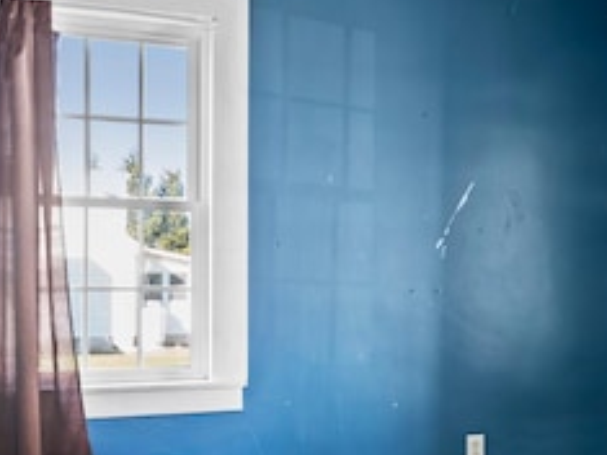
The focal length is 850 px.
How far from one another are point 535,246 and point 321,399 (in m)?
1.13

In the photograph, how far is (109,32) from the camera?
127 inches

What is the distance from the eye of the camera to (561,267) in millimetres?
3549

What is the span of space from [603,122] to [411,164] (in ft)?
3.05

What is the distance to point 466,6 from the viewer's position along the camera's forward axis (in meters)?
3.52

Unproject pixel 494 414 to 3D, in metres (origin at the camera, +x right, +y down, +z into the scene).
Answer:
(0.80, 0.78, 3.42)

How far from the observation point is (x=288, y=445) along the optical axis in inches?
126

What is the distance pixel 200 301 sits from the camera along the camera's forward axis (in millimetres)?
3193

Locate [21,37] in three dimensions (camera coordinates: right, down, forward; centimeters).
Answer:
(-91, -62, 299)

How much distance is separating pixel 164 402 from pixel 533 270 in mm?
1608

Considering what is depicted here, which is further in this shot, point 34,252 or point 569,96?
point 569,96

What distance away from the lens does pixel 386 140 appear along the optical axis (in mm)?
3382

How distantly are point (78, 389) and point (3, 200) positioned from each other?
670 millimetres

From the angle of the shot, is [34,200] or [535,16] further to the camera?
[535,16]

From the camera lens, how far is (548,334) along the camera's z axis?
138 inches

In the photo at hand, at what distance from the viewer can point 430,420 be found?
11.0ft

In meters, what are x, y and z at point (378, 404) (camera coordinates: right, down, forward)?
(0.30, 0.70, 3.30)

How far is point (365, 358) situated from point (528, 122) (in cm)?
122

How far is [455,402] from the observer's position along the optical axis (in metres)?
3.38

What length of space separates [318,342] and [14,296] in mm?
1088
